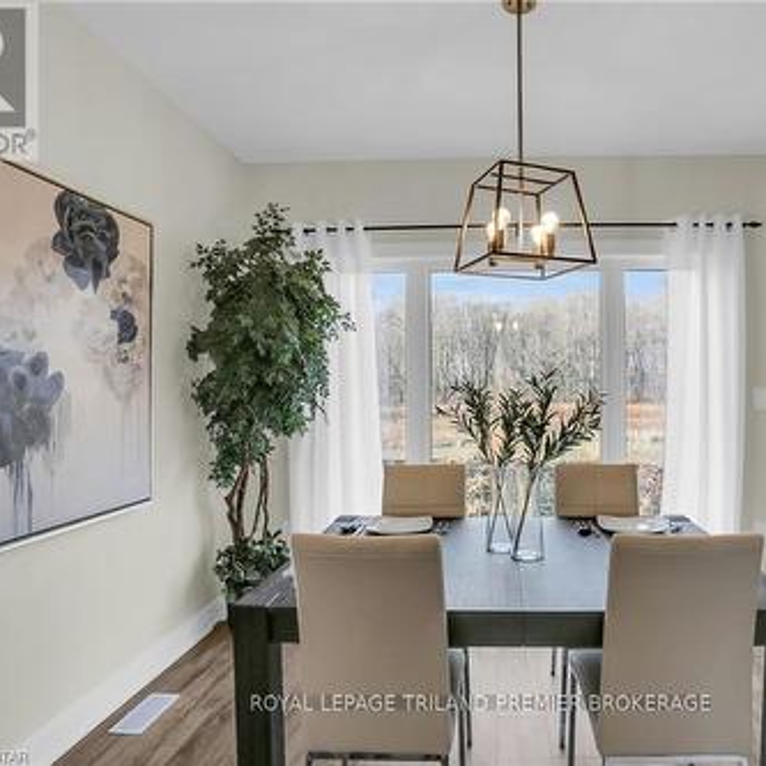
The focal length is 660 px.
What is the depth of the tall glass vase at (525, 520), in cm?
242.8
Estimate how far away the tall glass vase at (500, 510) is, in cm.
247.8
